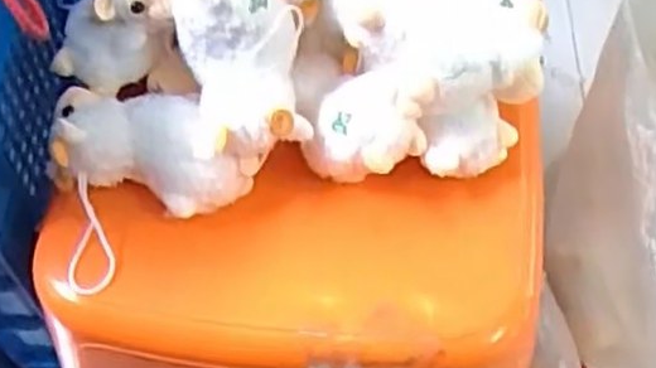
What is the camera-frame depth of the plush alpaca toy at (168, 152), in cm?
58.3
